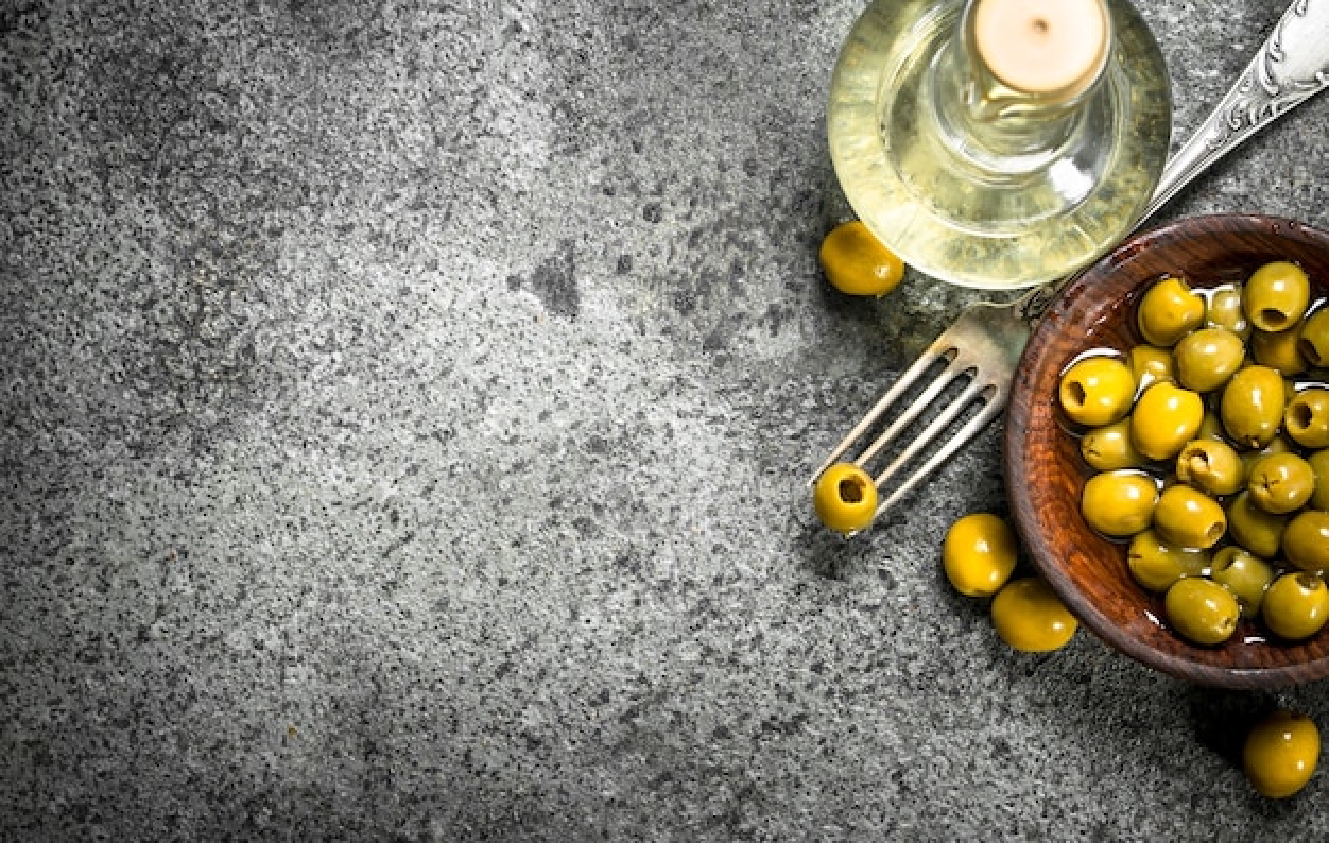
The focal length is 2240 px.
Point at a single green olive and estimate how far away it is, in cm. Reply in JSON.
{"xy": [1032, 616], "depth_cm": 56.2}
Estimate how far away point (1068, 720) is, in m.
0.583
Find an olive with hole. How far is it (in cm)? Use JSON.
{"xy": [1253, 406], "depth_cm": 53.2}
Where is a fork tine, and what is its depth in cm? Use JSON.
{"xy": [890, 400], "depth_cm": 57.2}
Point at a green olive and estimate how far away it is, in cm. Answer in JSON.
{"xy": [1281, 754], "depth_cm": 56.5}
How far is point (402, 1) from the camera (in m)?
0.590
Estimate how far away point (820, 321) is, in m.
0.583
